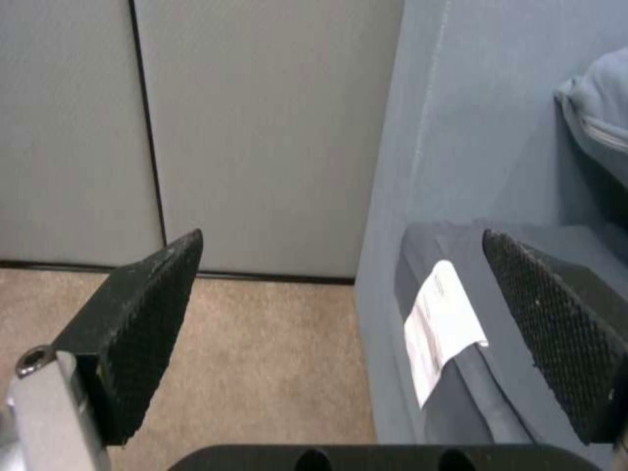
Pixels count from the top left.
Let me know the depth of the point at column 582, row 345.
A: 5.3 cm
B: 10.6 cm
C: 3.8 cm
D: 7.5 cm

D: 7.5 cm

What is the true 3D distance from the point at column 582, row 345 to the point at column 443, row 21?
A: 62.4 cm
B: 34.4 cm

B: 34.4 cm

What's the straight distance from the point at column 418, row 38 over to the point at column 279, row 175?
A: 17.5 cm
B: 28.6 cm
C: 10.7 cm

B: 28.6 cm

